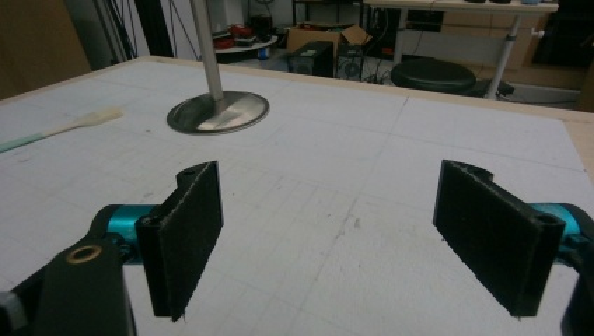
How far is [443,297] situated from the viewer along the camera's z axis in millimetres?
197

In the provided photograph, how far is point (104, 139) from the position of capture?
39.0 centimetres

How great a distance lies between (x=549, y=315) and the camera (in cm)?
18.5

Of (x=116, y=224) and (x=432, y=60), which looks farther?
(x=432, y=60)

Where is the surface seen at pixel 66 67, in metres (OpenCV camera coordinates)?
(-1.332, -0.576, 1.745)

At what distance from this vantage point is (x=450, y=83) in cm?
108.3

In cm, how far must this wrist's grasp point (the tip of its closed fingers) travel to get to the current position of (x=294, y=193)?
17.7

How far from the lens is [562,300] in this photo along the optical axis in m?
0.192

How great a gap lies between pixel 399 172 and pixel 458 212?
22.4 centimetres

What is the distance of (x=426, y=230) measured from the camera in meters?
0.244

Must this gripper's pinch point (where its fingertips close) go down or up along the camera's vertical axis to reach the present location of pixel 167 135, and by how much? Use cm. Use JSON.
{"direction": "up", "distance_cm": 4.8}

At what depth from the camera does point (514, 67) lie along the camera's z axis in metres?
2.088

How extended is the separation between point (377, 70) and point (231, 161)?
2.501 m

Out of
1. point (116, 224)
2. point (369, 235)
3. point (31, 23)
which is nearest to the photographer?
point (116, 224)

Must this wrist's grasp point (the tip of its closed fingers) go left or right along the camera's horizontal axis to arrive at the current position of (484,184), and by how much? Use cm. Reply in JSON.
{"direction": "right", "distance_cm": 4.1}

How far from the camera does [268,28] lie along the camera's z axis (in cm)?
350.8

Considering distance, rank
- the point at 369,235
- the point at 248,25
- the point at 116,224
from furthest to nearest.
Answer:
the point at 248,25 → the point at 369,235 → the point at 116,224

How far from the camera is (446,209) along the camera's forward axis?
0.100 m

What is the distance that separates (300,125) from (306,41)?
261.9 centimetres

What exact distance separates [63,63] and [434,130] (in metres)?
2.097

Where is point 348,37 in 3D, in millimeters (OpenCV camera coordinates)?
(435, -1112, 2588)

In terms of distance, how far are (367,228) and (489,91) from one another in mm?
1939

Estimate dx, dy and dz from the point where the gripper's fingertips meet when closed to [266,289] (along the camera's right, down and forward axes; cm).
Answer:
(-2.9, 7.6, 9.4)

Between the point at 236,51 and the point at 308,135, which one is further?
the point at 236,51

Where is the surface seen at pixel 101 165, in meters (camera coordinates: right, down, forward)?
(-0.219, -0.002, 0.339)

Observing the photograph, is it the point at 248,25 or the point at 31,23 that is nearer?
the point at 31,23

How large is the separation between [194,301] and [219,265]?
0.030 m
